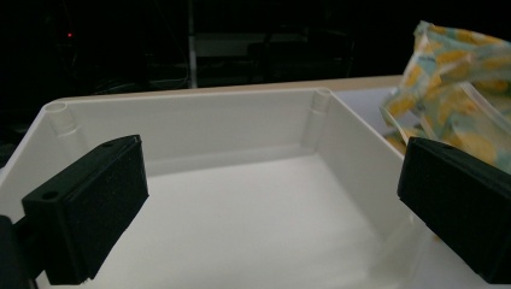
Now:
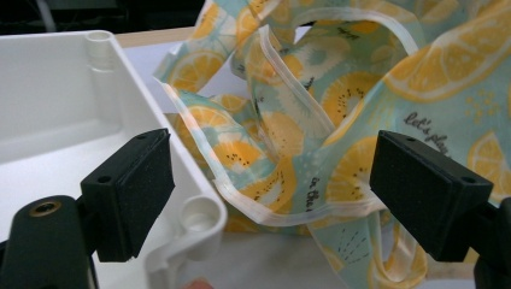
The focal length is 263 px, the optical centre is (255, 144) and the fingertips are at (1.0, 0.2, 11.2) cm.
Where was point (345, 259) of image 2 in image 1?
out of view
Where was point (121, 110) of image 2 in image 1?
[320, 139]
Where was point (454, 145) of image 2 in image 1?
out of view
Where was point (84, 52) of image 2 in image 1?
[311, 101]
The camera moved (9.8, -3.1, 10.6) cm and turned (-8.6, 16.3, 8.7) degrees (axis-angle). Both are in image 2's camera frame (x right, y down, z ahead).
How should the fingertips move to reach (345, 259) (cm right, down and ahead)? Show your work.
In image 1: out of view, so can't triangulate
Depth ≈ 13.8 cm
Right of the camera = (x − centre x) × depth / focal length = (345 − 255) × 13.8 / 263 = 4.7 cm
Down from the camera = (y − centre y) × depth / focal length = (259 − 144) × 13.8 / 263 = 6.0 cm
Offset = (right, down, depth) − fingertips = (4.7, 6.0, 13.8) − (1.0, 0.2, 11.2) = (3.7, 5.8, 2.6) cm
Between the fingers? no
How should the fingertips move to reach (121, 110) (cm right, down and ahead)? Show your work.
In image 1: (320, 139)
Lens distortion: small
Without the rotation = (320, 139) rotated by (8.6, -16.3, -8.7) degrees = (240, 96)
Disparity in x = 240 − 121 = 119 px
Pixels from centre = 240 − 255 = -15 px
Depth = (focal length × move right − pixels from centre × move ahead) / disparity = (263 × 9.8 − (-15) × 10.6) / 119 = (2577.4 − (-159)) / 119 = 2736.4 / 119 = 23.0 cm
Right of the camera ≈ -11.9 cm
Down from the camera ≈ -3.1 cm
Offset = (right, down, depth) − fingertips = (-11.9, -3.1, 23.0) − (1.0, 0.2, 11.2) = (-12.9, -3.3, 11.8) cm
Between the fingers? no
